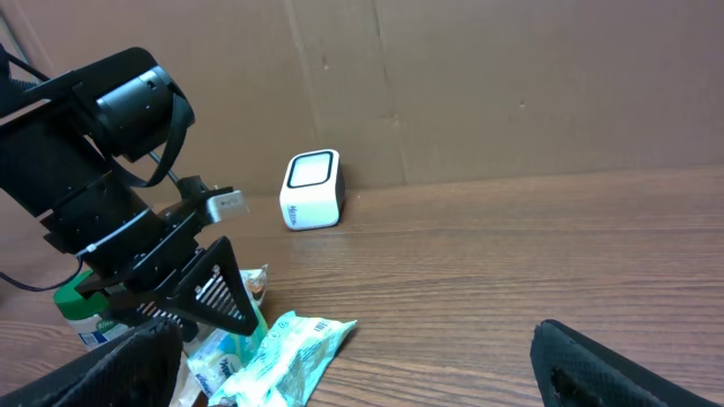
If horizontal pixel positions are counted from the image's left edge, is the green lid's value smaller or larger than the gripper's?
smaller

If the arm must stay on the far side of the green lid from the teal packet seen at 277,380, which side of the green lid should it be on, right or left?
left

If someone wants to set a spoon beside the teal packet seen at 277,380 on the same side as the gripper, which side, right or left, in the camera's view should they use?
right

